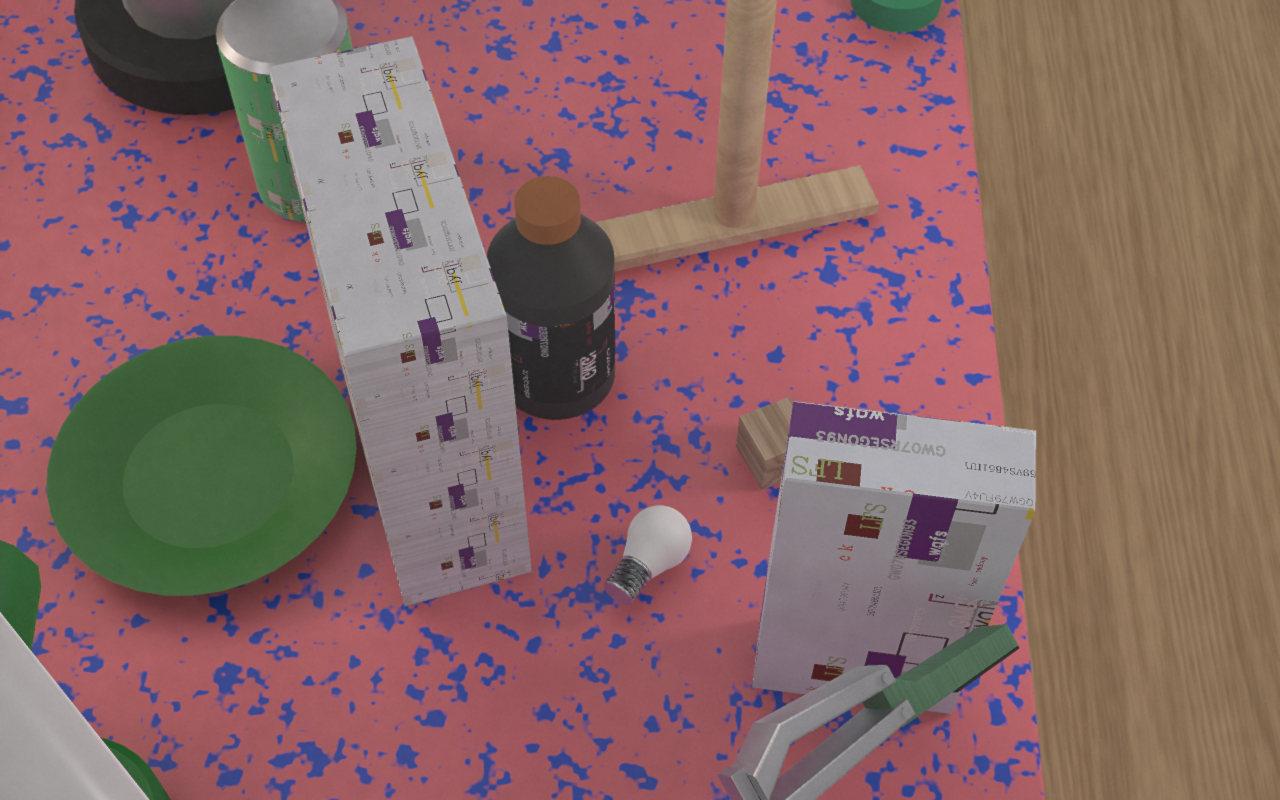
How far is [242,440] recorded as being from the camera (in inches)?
32.95

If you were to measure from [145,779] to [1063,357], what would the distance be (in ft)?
4.573

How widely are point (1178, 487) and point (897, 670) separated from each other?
1.168 meters

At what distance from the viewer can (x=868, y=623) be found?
699 mm

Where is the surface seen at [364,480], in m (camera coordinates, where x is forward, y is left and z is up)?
(0.829, 0.138, -0.040)

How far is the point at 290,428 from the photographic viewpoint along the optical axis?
839mm

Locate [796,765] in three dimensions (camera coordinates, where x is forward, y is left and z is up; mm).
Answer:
(635, -60, -140)

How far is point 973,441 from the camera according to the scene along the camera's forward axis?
62.3 cm

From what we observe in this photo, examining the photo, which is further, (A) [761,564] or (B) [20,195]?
(B) [20,195]

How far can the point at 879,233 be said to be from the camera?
0.921 meters

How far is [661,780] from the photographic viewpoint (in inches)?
29.26

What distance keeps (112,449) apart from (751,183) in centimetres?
35.6

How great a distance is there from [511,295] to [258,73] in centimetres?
17.8

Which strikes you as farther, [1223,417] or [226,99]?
[1223,417]

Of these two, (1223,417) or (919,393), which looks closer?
(919,393)

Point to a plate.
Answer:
(201, 465)

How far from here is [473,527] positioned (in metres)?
0.749

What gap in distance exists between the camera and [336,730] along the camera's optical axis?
755mm

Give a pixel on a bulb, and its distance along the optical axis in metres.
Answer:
(649, 551), 0.779 metres
